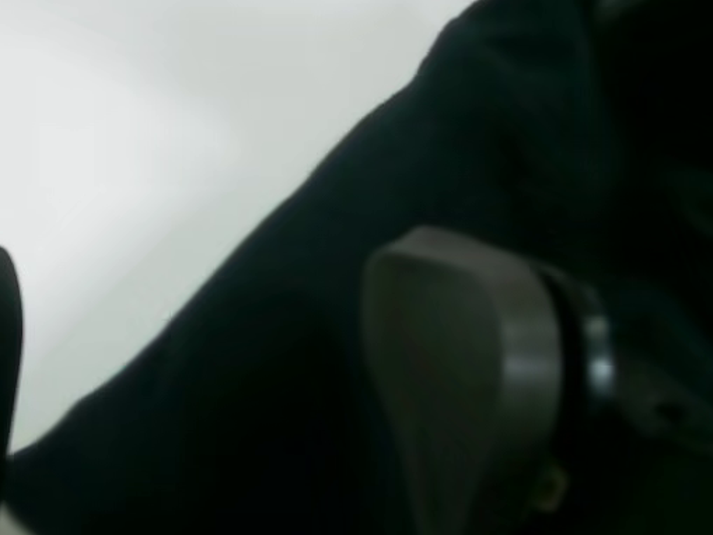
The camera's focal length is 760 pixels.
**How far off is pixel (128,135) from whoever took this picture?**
About 0.231 m

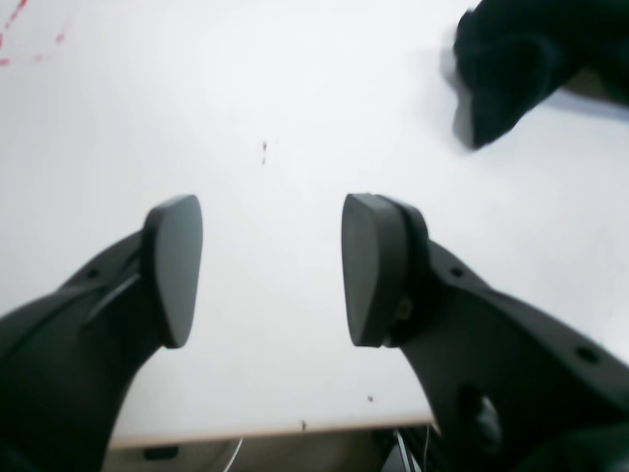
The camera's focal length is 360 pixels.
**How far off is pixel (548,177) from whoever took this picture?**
About 0.254 m

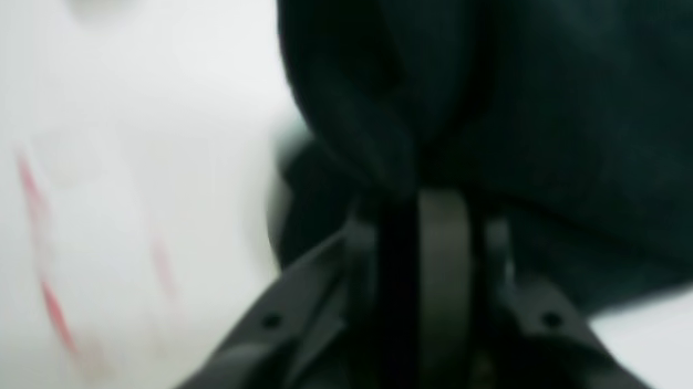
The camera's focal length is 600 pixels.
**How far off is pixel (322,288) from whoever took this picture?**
About 0.098 m

